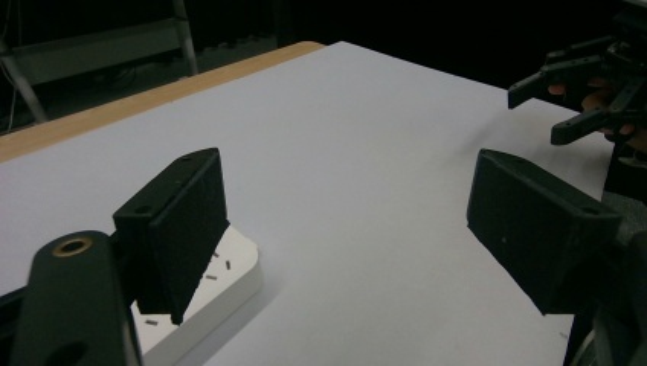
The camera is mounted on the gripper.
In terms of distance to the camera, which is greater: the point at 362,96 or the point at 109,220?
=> The point at 362,96
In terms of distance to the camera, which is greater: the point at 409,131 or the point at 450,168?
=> The point at 409,131
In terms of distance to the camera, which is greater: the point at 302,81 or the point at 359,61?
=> The point at 359,61
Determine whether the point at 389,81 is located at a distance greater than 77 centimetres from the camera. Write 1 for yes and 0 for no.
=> 0
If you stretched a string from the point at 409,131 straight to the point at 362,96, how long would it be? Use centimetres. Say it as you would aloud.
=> Eleven centimetres
